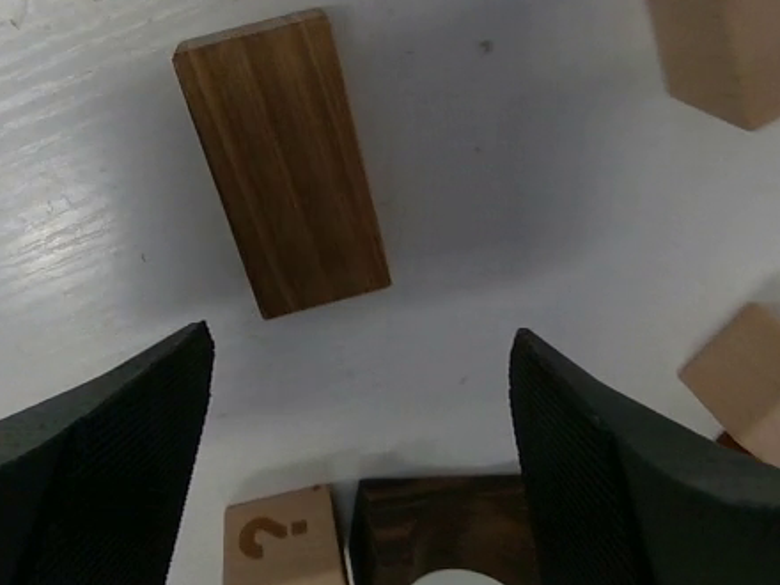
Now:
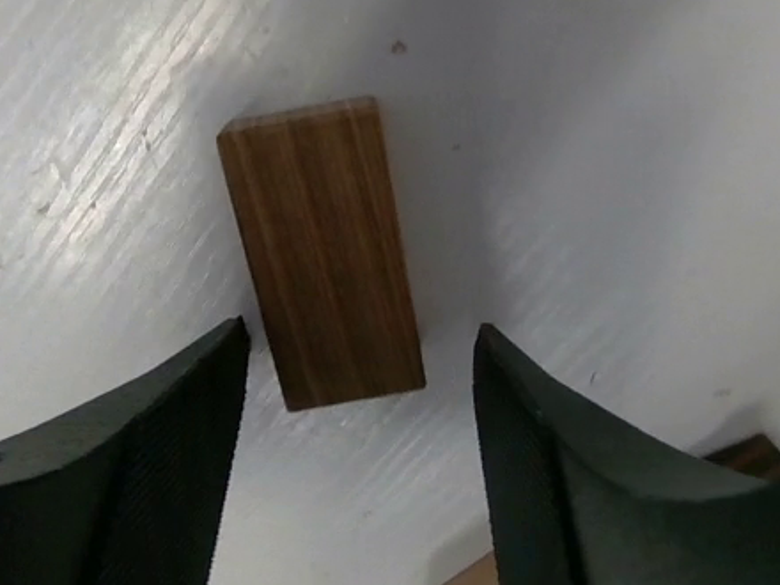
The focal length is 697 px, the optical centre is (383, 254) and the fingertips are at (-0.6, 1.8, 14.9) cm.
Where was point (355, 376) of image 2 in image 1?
[324, 280]
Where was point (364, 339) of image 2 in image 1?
[331, 244]
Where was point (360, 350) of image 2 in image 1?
[328, 254]
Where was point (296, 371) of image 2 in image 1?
[269, 281]
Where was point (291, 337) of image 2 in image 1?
[262, 251]
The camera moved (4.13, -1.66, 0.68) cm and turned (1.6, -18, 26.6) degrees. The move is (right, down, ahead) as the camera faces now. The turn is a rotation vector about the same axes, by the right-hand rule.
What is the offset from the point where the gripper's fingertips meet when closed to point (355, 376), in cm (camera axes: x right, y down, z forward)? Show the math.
Match in image 1: (324, 280)
Lens distortion: small
Corrected for the turn = (324, 280) rotated by (-1.6, 18, -26.6) degrees = (561, 273)
Parallax in x = 561 - 355 = 206 px
Pixels from centre = 561 - 383 = 178 px
Depth = (focal length * move right - pixels from centre * move ahead) / parallax = (697 * 4.13 - 178 * 0.68) / 206 = (2878.61 - 121.04) / 206 = 2757.57 / 206 = 13.4 cm
Right of the camera = (x - centre x) * depth / focal length = (355 - 383) * 13.4 / 697 = -0.5 cm
Down from the camera = (y - centre y) * depth / focal length = (376 - 254) * 13.4 / 697 = 2.3 cm
Offset = (right, down, depth) - fingertips = (-0.5, 2.3, 13.4) - (-0.6, 1.8, 14.9) = (0.1, 0.5, -1.5) cm
Would closing now pinch that exact spot? yes
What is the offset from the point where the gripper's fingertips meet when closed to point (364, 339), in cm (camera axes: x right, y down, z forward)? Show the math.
Match in image 1: (331, 244)
Lens distortion: small
Corrected for the turn = (331, 244) rotated by (-1.6, 18, -26.6) degrees = (551, 237)
Parallax in x = 551 - 364 = 187 px
Pixels from centre = 551 - 383 = 168 px
Depth = (focal length * move right - pixels from centre * move ahead) / parallax = (697 * 4.13 - 168 * 0.68) / 187 = (2878.61 - 114.24) / 187 = 2764.37 / 187 = 14.8 cm
Right of the camera = (x - centre x) * depth / focal length = (364 - 383) * 14.8 / 697 = -0.4 cm
Down from the camera = (y - centre y) * depth / focal length = (339 - 254) * 14.8 / 697 = 1.8 cm
Offset = (right, down, depth) - fingertips = (-0.4, 1.8, 14.8) - (-0.6, 1.8, 14.9) = (0.2, 0.0, -0.1) cm
Would closing now pinch that exact spot? yes
